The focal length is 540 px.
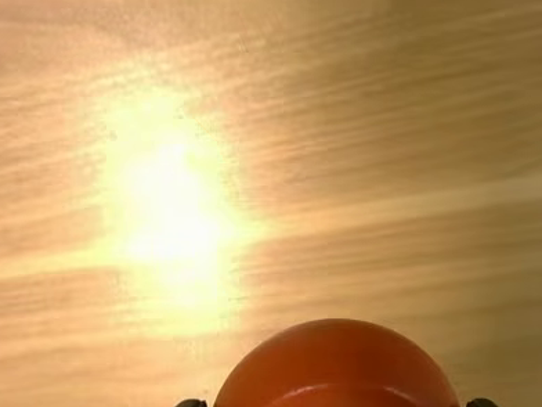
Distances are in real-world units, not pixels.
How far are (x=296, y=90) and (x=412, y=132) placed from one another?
2.02 inches

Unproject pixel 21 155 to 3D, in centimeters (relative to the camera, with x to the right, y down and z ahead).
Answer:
(-10.0, -1.9, 23.3)

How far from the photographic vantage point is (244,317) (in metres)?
0.257

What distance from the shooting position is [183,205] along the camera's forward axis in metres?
0.239

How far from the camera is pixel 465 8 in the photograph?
20.9 cm

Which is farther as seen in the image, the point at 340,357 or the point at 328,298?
the point at 328,298

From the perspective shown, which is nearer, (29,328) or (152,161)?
(152,161)

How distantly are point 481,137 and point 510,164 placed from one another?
19 millimetres

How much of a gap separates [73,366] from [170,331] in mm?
51

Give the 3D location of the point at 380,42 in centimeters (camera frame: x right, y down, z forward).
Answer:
(4.3, -6.3, 21.5)

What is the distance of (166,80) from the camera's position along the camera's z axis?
22.2 centimetres

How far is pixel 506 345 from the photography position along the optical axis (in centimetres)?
26.0

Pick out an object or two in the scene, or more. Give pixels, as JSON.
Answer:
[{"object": "orange ring", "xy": [335, 360]}]

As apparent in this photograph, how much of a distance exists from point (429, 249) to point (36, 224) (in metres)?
0.173

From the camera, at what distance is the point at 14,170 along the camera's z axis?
236mm

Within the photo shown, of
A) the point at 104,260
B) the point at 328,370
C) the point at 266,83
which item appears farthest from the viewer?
the point at 104,260

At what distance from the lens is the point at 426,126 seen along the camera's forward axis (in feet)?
0.738

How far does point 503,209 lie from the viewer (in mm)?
236
